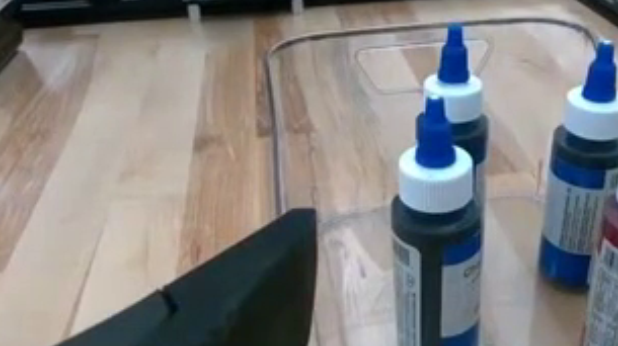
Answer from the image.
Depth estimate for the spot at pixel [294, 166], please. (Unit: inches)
Approx. 17.4 in.

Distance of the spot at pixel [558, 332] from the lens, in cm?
Approx. 29.5 cm.

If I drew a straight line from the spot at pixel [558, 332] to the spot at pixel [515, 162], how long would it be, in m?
Approx. 0.152 m.

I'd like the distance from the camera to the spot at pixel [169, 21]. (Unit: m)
Approx. 0.712 m.

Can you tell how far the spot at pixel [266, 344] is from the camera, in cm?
Approx. 8.4 cm.

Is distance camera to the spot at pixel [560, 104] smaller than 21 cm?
No.

